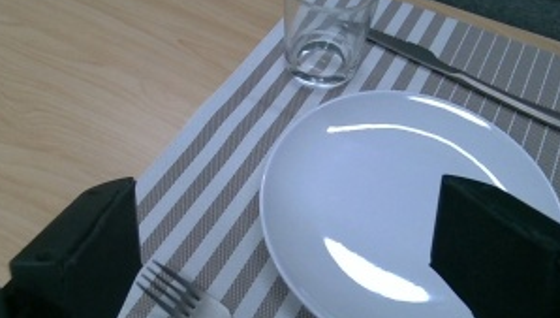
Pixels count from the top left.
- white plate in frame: true
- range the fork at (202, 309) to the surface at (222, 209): 7.2 centimeters
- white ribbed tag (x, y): white ribbed tag not found
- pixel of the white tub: no white tub in this image
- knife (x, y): (472, 83)
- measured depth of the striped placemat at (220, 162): 31.3 centimeters
